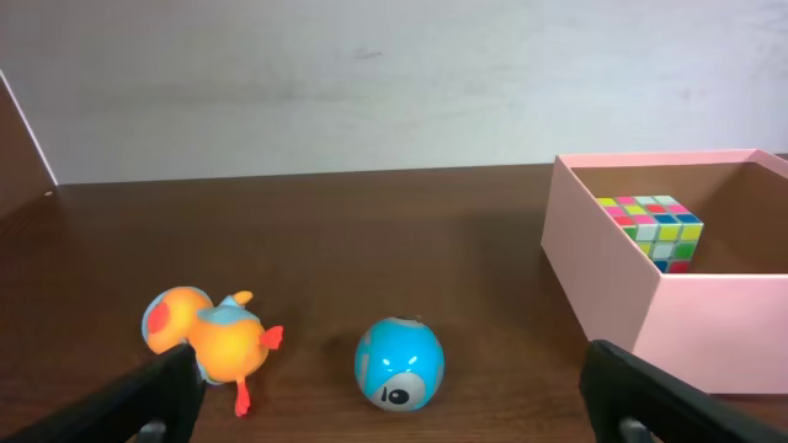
**Question:** the ball at x=398, y=351 broader than 5 inches
**Answer:** no

**Question:** How far from the camera would you say the orange toy at x=223, y=331 is?
**Answer:** about 10.8 inches

**Question:** Which is nearer to the camera, would you say: the cube at x=653, y=217 or the ball at x=398, y=351?
**Answer:** the ball

